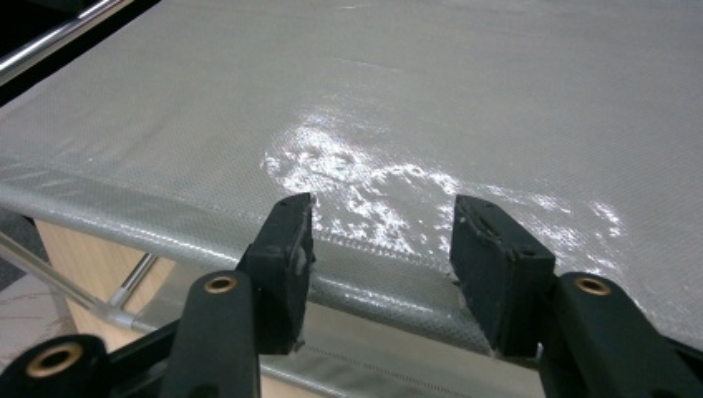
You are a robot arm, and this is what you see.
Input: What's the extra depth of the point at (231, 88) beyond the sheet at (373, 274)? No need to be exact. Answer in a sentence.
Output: My estimate is 12cm.
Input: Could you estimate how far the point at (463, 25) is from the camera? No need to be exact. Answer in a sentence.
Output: The point at (463, 25) sits about 31cm away.
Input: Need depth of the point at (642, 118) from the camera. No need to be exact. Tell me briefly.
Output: Somewhere near 22cm.
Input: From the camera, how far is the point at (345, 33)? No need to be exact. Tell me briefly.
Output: 30cm, roughly.
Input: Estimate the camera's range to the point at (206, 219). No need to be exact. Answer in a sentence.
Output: It's roughly 16cm from the lens.
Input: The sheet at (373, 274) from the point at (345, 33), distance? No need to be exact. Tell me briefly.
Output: Best guess: 24cm.
